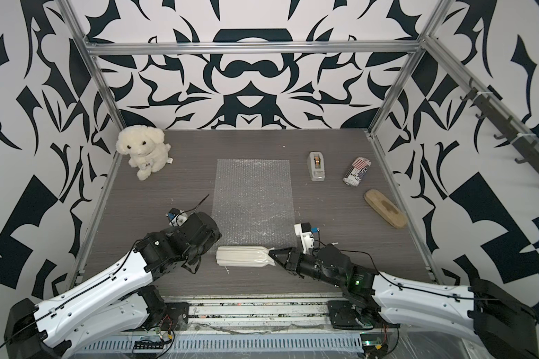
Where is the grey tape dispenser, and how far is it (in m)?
(316, 161), 1.055 m
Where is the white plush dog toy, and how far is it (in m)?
(149, 152), 0.992 m
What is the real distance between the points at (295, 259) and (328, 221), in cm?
31.6
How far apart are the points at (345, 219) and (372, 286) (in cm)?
36.3
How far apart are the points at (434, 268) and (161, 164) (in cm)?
105.3
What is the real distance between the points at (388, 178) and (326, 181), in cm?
28.3
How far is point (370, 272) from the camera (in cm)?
62.7
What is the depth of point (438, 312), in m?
0.505
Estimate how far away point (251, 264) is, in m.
0.814
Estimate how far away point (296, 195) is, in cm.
101.0
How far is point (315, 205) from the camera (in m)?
0.988
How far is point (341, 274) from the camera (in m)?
0.621
